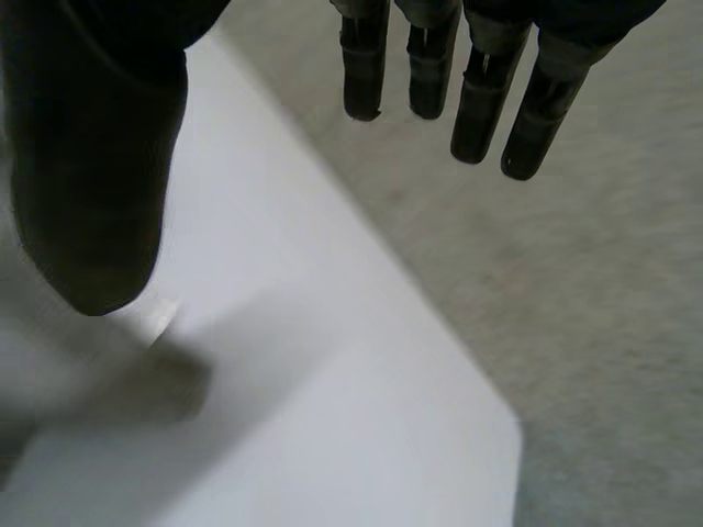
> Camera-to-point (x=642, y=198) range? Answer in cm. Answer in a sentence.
Point (x=642, y=198) sits 58.4 cm from the camera.
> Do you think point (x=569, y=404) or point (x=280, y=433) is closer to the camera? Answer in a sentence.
When point (x=569, y=404) and point (x=280, y=433) are compared by distance to the camera, the closer is point (x=280, y=433).
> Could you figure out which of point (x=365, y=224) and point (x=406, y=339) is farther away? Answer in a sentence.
From the camera's viewpoint, the farther of point (x=365, y=224) and point (x=406, y=339) is point (x=365, y=224).
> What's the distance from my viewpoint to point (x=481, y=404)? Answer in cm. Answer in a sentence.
From where the picture was taken, point (x=481, y=404) is about 67.2 cm away.
